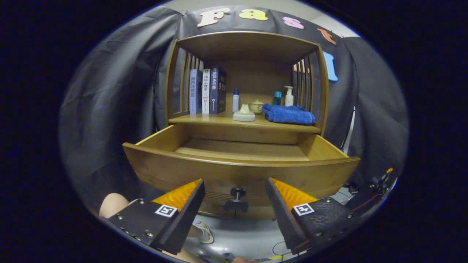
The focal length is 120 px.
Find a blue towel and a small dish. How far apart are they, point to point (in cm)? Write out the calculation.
Blue towel: at (289, 114), depth ≈ 36.5 cm
Small dish: at (244, 114), depth ≈ 37.6 cm
Offset across the image ≈ 15.0 cm
Depth offset = 37.6 - 36.5 = 1.1 cm
Total distance = sqrt(offset across the image^2 + depth offset^2) = sqrt(15.0^2 + 1.1^2) = 15.0 cm
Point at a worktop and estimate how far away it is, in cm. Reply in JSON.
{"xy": [219, 119], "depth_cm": 39.8}
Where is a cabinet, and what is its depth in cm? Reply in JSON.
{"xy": [245, 47], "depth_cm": 39.3}
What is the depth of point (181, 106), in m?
0.46
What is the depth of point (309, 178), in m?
0.16
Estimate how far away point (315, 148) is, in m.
0.34
